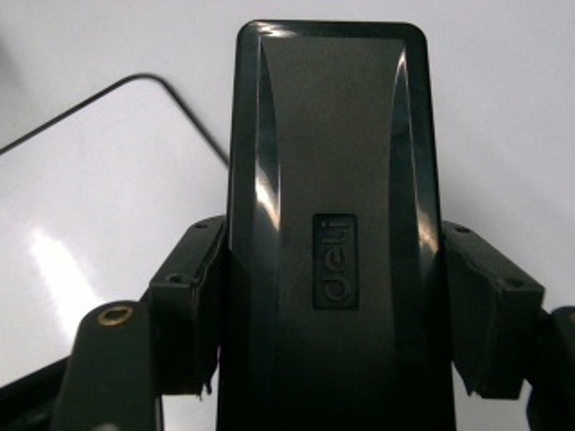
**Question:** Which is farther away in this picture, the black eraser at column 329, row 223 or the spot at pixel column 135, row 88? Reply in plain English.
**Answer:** The spot at pixel column 135, row 88, by depth.

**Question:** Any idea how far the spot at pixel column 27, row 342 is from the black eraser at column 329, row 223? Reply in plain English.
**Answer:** Around 0.160 meters.

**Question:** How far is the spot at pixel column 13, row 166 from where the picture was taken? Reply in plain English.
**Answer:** 0.202 meters, roughly.

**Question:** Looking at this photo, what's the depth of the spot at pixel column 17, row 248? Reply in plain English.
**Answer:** Its depth is about 0.184 meters.

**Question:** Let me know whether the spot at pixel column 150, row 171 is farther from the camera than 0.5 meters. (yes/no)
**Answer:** No

